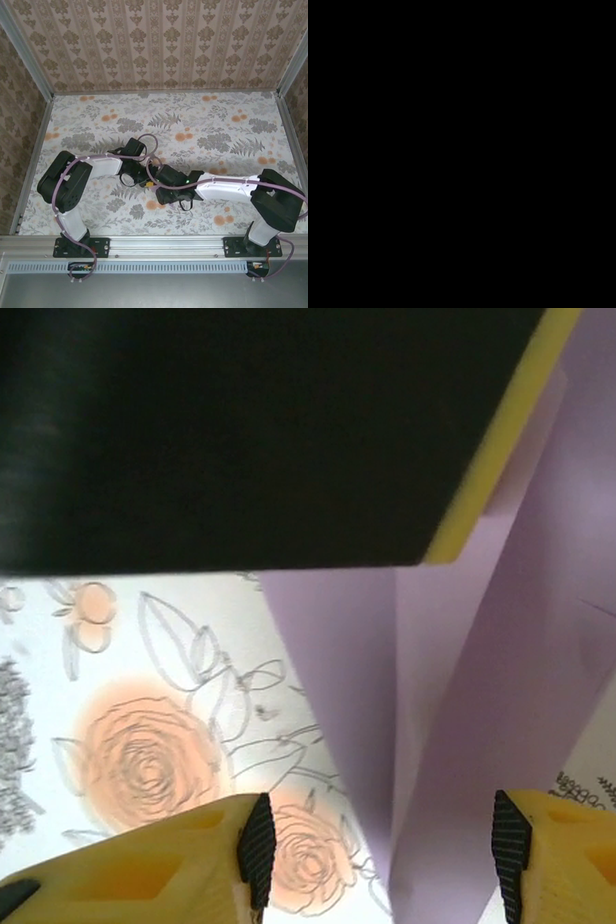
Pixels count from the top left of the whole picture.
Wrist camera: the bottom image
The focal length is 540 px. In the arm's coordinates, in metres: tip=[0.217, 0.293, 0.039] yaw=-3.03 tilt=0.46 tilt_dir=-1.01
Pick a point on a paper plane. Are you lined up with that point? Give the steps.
Paper plane: at (484, 696)
Where the gripper would land: (407, 769)
Gap right in the picture: about 0.016 m
Gap up in the picture: about 0.016 m
Picture right, in the arm's axes = (cos(yaw), sin(yaw)) = (cos(-3.03), sin(-3.03)) = (-0.994, -0.111)
Picture up, in the arm's axes = (-sin(yaw), cos(yaw)) = (0.111, -0.994)
Move = gap right * picture right + gap up * picture up = 0.016 * (-0.994, -0.111) + 0.016 * (0.111, -0.994) = (-0.014, -0.018) m
Target = tip + move = (0.217, 0.293) + (-0.014, -0.018) = (0.203, 0.275) m
Length of the move = sqrt((-0.014)^2 + (-0.018)^2) = 0.023 m
Lined up (within 0.02 m)? 0.023 >= 0.02, so no
